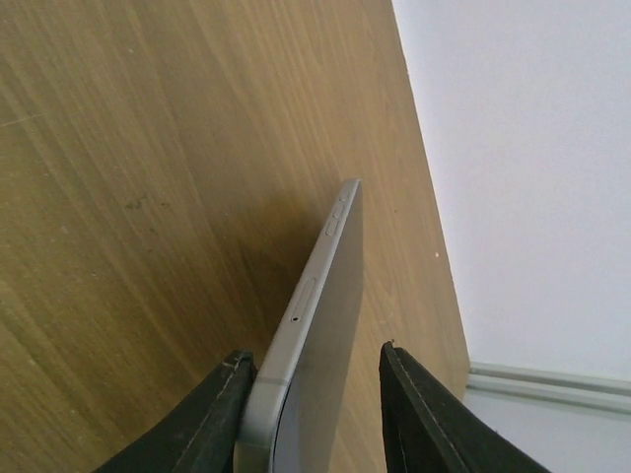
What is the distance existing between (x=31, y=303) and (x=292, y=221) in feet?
0.351

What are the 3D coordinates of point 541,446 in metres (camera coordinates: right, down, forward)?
(0.241, 0.224, 0.409)

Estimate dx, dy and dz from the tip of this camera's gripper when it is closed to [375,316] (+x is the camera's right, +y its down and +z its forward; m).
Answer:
(0.037, 0.018, 0.152)

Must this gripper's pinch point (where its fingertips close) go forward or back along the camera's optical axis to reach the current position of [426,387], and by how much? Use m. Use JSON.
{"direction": "back", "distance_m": 0.025}

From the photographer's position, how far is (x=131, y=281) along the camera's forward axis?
0.369 ft

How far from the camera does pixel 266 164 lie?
166 mm

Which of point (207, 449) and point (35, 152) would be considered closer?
point (207, 449)

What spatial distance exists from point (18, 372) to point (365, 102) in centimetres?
22.4

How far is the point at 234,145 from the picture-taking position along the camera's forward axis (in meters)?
0.150

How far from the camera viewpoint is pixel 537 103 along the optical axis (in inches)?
12.37

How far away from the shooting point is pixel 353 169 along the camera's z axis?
0.231 m

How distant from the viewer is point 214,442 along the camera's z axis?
64 mm

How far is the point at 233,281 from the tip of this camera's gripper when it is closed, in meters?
0.062

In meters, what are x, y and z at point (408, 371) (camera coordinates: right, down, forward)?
(0.019, 0.027, 0.078)

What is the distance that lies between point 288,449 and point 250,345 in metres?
0.072

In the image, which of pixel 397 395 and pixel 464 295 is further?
pixel 464 295

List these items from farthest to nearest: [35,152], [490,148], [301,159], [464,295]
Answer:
[464,295]
[490,148]
[301,159]
[35,152]

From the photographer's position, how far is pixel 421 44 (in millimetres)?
330

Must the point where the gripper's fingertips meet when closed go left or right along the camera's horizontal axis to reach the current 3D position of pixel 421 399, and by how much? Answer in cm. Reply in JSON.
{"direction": "right", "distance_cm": 1.8}

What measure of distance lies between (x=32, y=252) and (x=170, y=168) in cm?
4.7

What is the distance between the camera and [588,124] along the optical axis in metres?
0.305

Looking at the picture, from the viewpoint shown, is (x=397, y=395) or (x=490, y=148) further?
(x=490, y=148)

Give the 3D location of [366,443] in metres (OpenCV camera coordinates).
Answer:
(0.030, 0.124, 0.231)

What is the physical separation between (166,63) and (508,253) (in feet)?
1.225

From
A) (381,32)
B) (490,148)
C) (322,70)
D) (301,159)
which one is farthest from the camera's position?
(490,148)

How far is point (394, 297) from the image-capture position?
0.275 m

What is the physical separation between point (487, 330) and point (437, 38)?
33.0cm
